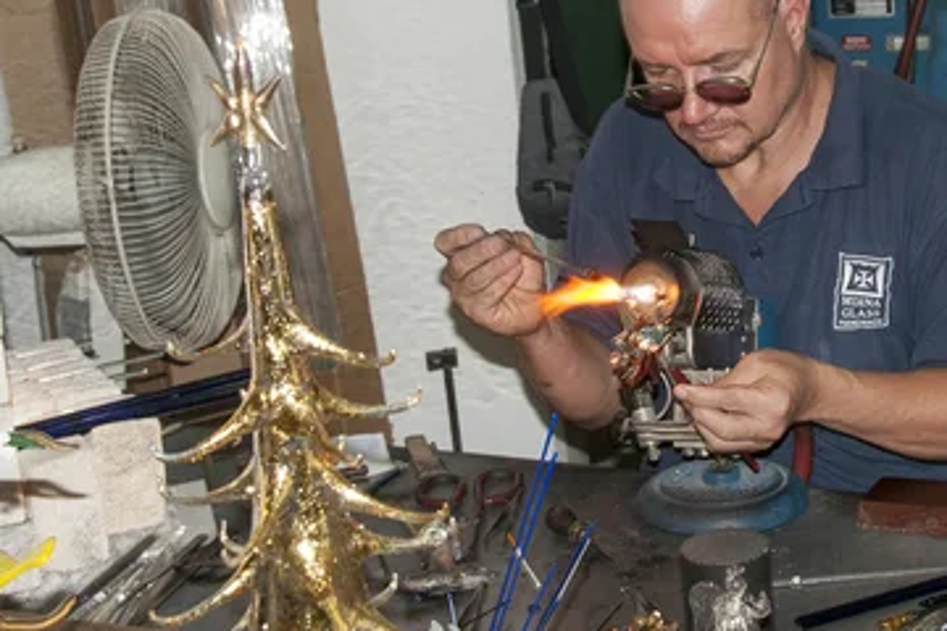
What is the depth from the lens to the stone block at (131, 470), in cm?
209.4
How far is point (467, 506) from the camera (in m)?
2.164
